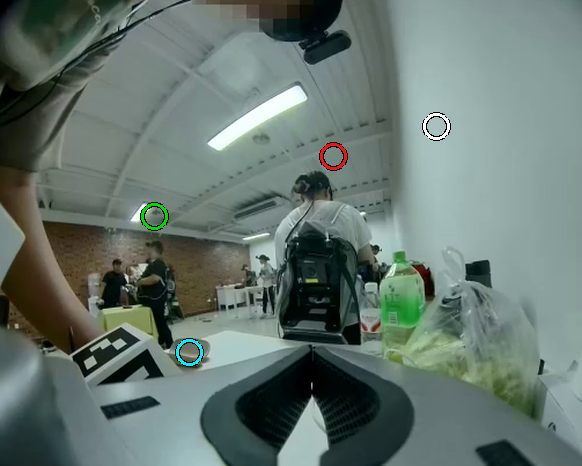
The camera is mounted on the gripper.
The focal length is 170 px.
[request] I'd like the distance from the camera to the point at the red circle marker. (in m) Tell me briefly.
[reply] Roughly 2.87 m from the viewpoint.
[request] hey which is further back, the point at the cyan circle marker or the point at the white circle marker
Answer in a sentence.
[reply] I think the point at the white circle marker.
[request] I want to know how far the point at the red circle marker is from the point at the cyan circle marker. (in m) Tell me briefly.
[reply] roughly 3.12 m
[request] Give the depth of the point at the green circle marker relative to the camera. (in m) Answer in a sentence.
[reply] It's roughly 4.11 m from the lens.
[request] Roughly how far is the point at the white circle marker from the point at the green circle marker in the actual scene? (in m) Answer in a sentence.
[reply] The distance is about 5.51 m.
